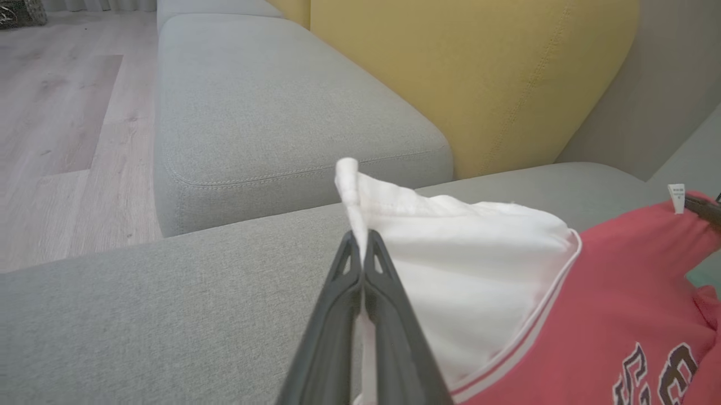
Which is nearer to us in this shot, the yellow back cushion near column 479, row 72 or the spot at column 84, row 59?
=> yellow back cushion near column 479, row 72
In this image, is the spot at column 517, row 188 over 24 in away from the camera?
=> no
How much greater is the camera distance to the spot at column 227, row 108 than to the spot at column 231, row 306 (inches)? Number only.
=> 10.5
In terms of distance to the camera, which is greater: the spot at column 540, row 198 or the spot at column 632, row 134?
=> spot at column 632, row 134
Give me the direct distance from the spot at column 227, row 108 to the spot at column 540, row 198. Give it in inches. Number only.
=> 21.0
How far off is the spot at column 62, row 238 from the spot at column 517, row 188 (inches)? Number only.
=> 39.5
